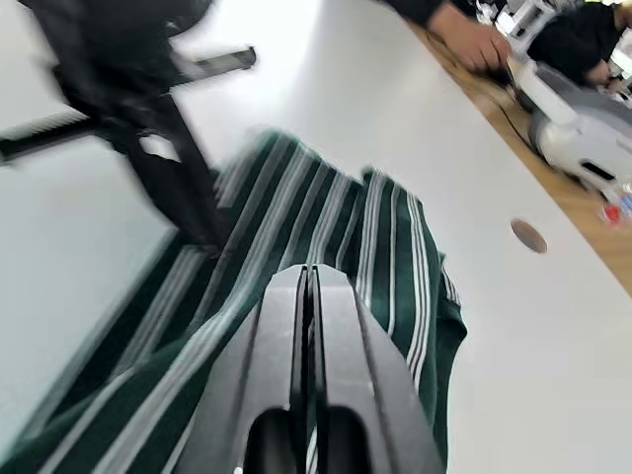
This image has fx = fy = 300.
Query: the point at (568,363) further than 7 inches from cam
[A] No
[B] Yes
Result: B
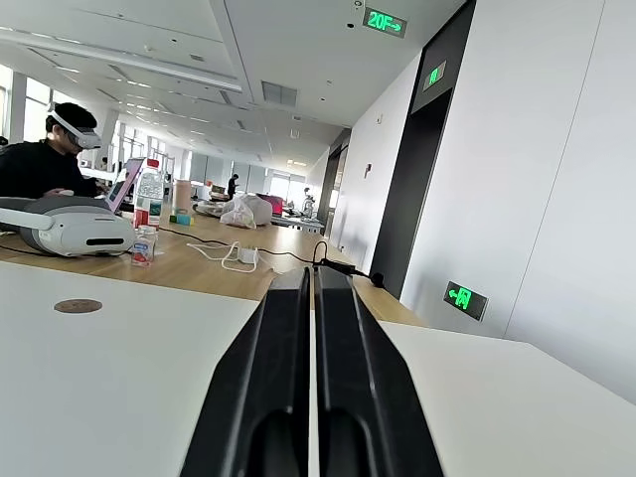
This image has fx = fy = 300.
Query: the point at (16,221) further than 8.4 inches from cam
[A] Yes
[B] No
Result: A
